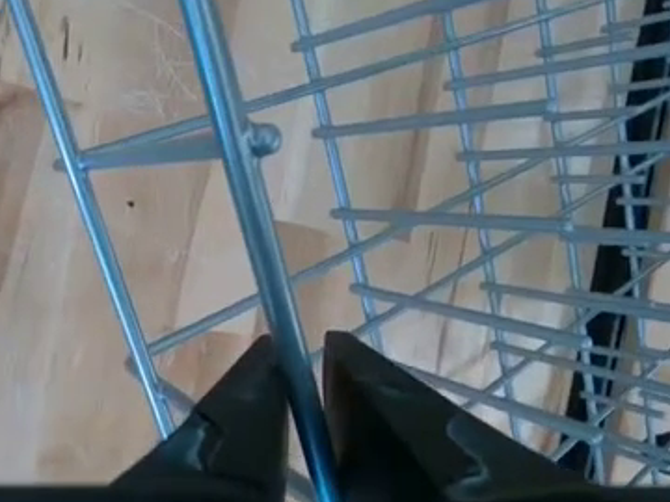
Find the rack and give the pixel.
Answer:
(309, 408)

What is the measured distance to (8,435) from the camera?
20.1 cm

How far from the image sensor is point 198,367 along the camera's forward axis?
25.1 cm

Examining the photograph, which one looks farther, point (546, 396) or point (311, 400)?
point (546, 396)

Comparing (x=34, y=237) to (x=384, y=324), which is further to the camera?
(x=384, y=324)

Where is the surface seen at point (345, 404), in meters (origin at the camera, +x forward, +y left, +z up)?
(0.090, -0.001, -0.023)

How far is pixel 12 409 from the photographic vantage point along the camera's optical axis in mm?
201

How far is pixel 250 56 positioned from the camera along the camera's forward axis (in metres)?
0.254

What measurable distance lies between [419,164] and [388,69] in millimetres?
53

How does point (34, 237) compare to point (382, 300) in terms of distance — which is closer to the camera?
point (34, 237)

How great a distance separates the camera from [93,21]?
21.0 cm

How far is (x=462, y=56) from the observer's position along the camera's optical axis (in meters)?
0.340

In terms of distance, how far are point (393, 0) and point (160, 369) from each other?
0.207 meters

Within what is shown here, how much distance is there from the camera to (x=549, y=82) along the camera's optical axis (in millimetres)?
383

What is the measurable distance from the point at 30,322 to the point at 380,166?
0.181 meters

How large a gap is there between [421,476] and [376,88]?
0.849 feet

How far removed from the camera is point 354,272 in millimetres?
301

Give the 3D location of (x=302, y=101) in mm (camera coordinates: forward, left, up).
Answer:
(274, 15, 67)
